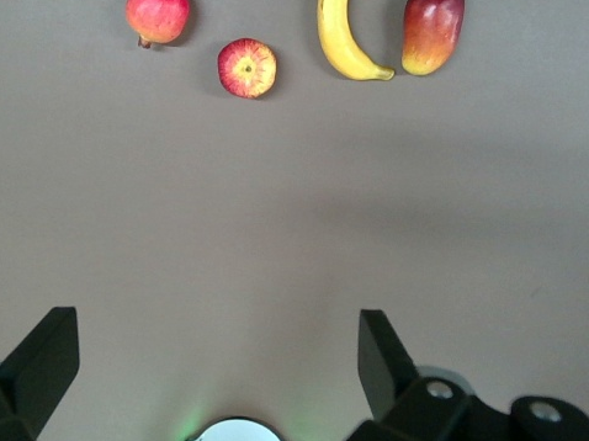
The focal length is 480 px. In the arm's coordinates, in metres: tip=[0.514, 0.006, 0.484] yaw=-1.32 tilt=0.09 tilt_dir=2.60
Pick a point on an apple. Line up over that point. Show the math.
Apple: at (247, 69)
Spot straight below the gripper: (264, 144)
Error right in the image ≈ -0.017 m
Error up in the image ≈ 0.099 m
Image right, in the arm's axes = (cos(yaw), sin(yaw)) = (cos(-1.32), sin(-1.32)) = (0.248, -0.969)
Image up, in the arm's axes = (-sin(yaw), cos(yaw)) = (0.969, 0.248)
Move = error right · image right + error up · image up = -0.017 · (0.248, -0.969) + 0.099 · (0.969, 0.248) = (0.092, 0.041) m
Target = tip + move = (0.514, 0.006) + (0.092, 0.041) = (0.606, 0.047) m
Length of the move = √(0.092² + 0.041²) = 0.101 m
Lined up to begin with (within 0.02 m)? 0.101 ≥ 0.02, so no
